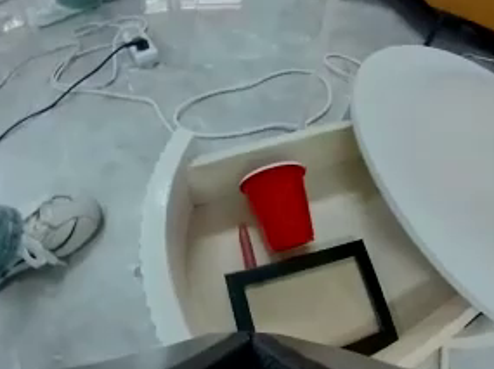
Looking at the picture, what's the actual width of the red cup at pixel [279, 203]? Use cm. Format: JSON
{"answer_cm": 6.4}
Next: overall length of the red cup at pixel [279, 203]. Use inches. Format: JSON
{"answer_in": 3.6}
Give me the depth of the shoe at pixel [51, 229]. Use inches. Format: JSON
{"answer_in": 12.8}
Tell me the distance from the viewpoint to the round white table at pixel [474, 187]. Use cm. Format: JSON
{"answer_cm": 22.4}
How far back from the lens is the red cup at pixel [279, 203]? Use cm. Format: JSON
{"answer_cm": 26.4}
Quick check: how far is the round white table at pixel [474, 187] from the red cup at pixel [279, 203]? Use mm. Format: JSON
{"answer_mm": 204}
